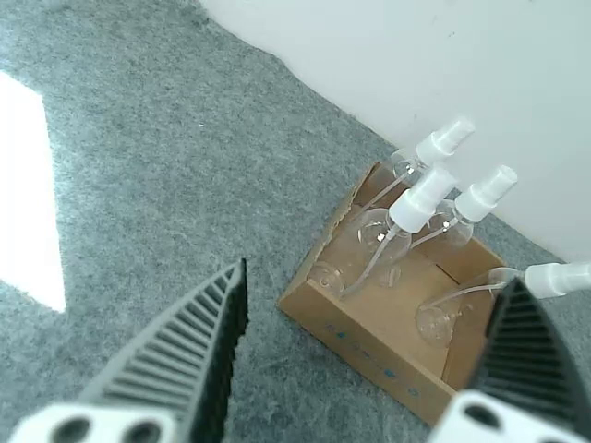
Estimate how far from the lens pixel (525,429) is.
(1) 6.8 centimetres (2) 3.1 centimetres
(1)
Which is the closer of the two, pixel (257,399) or the white wall near (443,65)?
(1) the white wall near (443,65) (2) pixel (257,399)
(2)
Let me know whether the box near (388,341) is farther from the camera than 42 centimetres.
(1) Yes (2) No
(2)
Depth to pixel (15,78), please.
(1) 13.2 centimetres (2) 32.8 centimetres (3) 20.8 centimetres
(2)
I'm trying to figure out if pixel (366,399) or pixel (338,235) is closer to the camera. Which?
(1) pixel (338,235) (2) pixel (366,399)
(2)
Work out how far pixel (535,126) is from the camera's viewpoint.
(1) 23.3 centimetres (2) 45.1 centimetres (3) 87.3 centimetres
(2)
Given 22 centimetres, is pixel (429,63) nearer the camera than that?
(1) Yes (2) No
(2)
